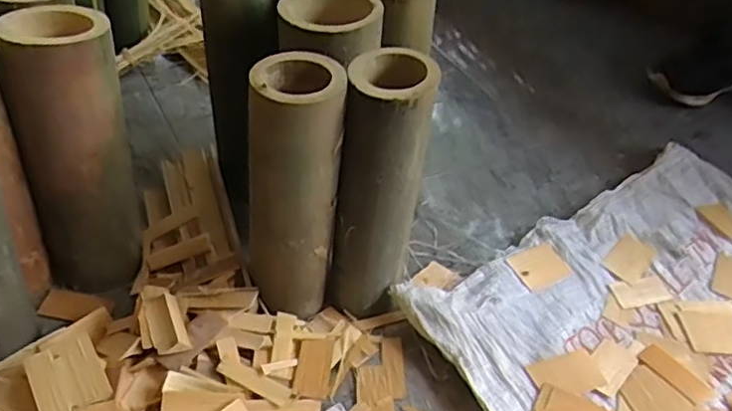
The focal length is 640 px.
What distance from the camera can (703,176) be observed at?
3.073 ft

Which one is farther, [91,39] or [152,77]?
[152,77]

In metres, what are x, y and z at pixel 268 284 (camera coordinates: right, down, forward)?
(-0.098, 0.079, 0.629)

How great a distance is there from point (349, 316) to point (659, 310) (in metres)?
0.369

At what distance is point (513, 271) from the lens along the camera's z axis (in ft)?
2.464

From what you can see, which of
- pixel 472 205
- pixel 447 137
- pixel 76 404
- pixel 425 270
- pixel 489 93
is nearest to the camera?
pixel 76 404

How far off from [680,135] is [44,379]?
38.96 inches

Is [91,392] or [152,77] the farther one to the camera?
[152,77]

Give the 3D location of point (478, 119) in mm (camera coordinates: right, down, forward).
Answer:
(176, -133, 1008)

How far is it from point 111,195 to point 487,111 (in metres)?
0.622

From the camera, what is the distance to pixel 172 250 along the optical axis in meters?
0.701

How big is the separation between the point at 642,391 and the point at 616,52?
73.6 cm

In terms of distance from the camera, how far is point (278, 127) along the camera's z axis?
1.690ft

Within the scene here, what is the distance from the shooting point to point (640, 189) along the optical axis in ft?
3.009

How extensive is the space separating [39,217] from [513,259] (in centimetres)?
53.4

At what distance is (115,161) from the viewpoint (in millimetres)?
602

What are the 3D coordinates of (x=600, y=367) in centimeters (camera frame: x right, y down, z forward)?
(24.5, 17.0, 66.6)

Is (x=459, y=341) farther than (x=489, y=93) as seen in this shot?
No

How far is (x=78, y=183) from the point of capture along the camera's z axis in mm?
591

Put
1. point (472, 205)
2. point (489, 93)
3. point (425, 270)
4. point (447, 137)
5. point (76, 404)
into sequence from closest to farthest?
1. point (76, 404)
2. point (425, 270)
3. point (472, 205)
4. point (447, 137)
5. point (489, 93)

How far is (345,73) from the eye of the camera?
1.763ft

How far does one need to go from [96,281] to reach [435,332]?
370 millimetres

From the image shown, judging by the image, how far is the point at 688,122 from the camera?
1083 mm
